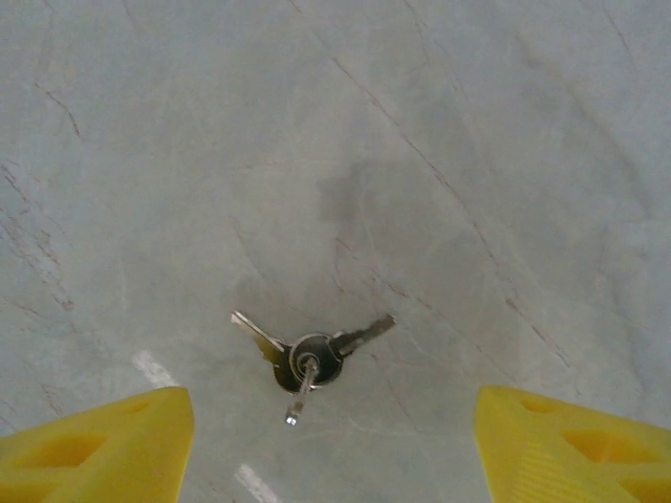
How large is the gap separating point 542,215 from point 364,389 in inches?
2.57

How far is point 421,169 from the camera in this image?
10.5 cm

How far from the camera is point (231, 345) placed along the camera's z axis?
4.57 inches

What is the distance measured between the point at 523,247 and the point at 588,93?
0.04 metres

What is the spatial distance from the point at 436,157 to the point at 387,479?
90mm

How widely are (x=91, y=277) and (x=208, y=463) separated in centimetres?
6.5

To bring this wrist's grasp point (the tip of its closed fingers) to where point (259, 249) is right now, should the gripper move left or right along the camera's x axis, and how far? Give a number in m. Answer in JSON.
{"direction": "left", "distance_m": 0.020}

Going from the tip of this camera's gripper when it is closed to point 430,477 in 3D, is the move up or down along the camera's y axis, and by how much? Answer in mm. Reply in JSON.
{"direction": "down", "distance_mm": 28}

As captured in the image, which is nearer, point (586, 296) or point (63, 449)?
point (63, 449)

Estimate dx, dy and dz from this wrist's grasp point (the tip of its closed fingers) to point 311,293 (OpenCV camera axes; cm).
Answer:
(-0.6, -2.4, 1.9)

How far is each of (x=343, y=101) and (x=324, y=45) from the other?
1.5cm

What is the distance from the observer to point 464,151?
10.3 cm

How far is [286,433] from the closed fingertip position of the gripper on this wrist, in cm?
3.2

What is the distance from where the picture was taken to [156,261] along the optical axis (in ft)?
0.38

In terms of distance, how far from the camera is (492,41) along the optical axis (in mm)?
100

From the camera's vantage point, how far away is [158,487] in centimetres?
7.8

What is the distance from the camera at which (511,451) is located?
0.08 metres

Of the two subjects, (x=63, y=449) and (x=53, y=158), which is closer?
(x=63, y=449)

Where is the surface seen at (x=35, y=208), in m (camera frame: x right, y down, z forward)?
(-0.085, -0.013, 0.118)

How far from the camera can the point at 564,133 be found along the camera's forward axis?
10.0 centimetres

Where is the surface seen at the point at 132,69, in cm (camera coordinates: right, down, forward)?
(-5.3, -4.9, 11.0)

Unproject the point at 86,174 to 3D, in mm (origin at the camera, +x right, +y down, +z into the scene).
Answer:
(-68, -22, 115)

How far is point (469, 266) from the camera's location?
106 mm

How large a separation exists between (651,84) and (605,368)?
2.79 inches
